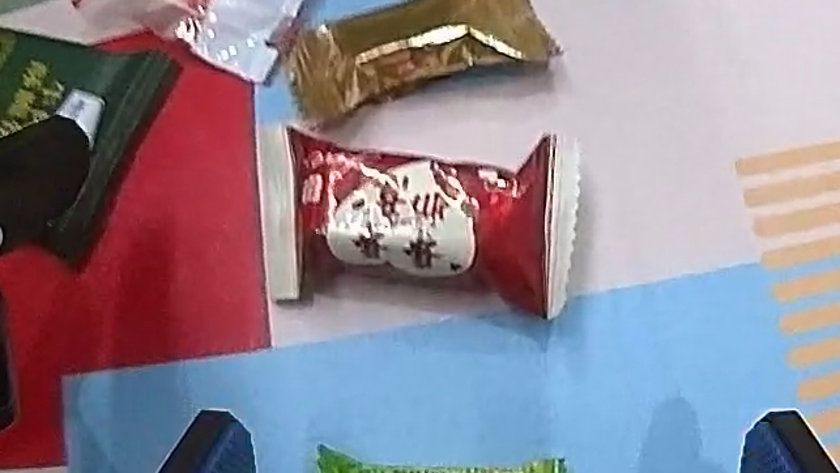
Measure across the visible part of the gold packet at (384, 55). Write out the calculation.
Actual size ≈ 5.6 cm
Opposite edges: (290, 82), (534, 14)
Size in pixels = √((534 - 290)² + (82 - 14)²) = 253 px
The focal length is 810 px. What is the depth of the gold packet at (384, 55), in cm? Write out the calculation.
Depth = focal length · actual size / size in pixels = 810 · 5.6 / 253 = 17.9 cm
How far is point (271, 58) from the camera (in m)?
0.180
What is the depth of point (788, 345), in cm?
15.2
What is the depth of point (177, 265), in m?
0.163
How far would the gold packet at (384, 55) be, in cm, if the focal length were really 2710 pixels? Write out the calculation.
Depth = focal length · actual size / size in pixels = 2710 · 5.6 / 253 = 60.0 cm
